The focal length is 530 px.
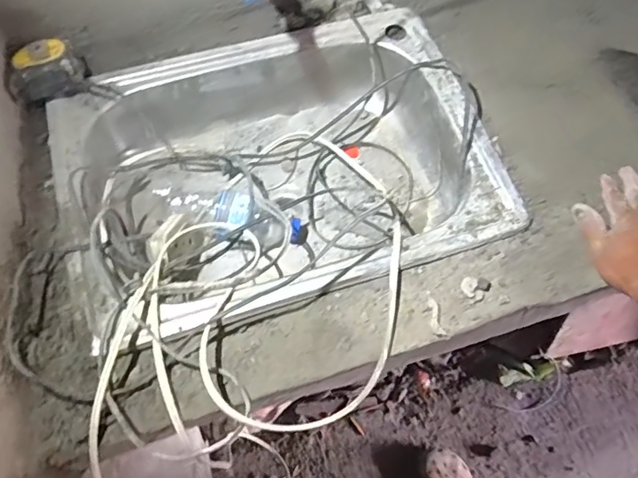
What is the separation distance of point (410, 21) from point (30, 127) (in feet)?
1.769

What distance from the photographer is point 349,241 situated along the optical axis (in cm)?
75.4

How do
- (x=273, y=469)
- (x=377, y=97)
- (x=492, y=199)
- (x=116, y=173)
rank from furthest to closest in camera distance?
1. (x=273, y=469)
2. (x=377, y=97)
3. (x=116, y=173)
4. (x=492, y=199)

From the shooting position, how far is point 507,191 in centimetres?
63.9

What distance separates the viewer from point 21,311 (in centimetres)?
56.2

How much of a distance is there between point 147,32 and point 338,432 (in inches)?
41.42

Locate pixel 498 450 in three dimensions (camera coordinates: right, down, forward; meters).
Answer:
(0.475, 0.558, 1.356)

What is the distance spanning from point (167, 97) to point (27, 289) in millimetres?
316

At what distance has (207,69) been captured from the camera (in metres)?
0.744

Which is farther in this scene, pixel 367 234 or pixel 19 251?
pixel 367 234

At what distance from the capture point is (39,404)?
516 millimetres

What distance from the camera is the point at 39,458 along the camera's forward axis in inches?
19.58

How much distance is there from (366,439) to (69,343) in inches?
38.79

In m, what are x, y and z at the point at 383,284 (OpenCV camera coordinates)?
(0.073, 0.051, 0.587)

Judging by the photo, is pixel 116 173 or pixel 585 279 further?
pixel 116 173

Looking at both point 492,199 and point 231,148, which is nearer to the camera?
point 492,199

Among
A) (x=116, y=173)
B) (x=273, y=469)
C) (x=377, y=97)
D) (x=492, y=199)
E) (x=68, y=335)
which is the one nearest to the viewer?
(x=68, y=335)

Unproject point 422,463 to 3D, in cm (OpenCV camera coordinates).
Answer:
(26.3, 57.2, 131.6)

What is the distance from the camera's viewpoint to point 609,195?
2.034 feet

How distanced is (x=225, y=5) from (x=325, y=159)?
25.2 cm

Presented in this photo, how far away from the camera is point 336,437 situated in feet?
4.471

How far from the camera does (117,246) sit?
0.620 m

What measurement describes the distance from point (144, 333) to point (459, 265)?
0.356m
